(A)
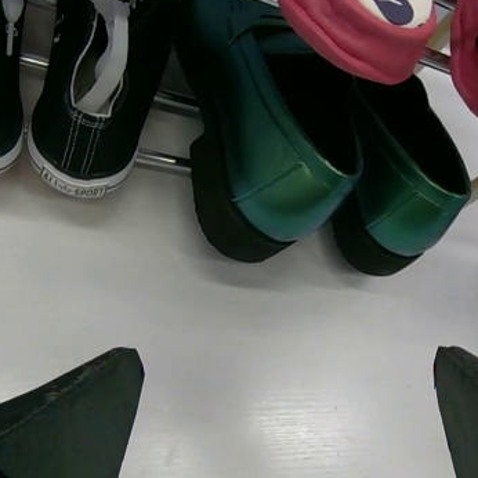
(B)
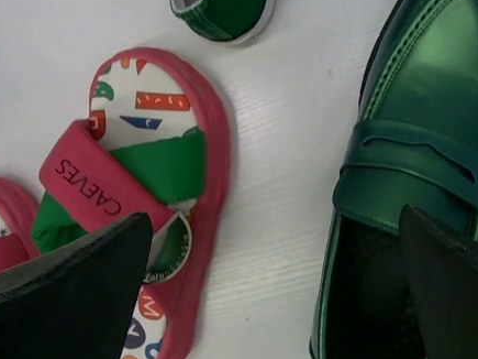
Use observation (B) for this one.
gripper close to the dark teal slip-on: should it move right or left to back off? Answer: left
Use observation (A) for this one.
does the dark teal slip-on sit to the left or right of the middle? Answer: right
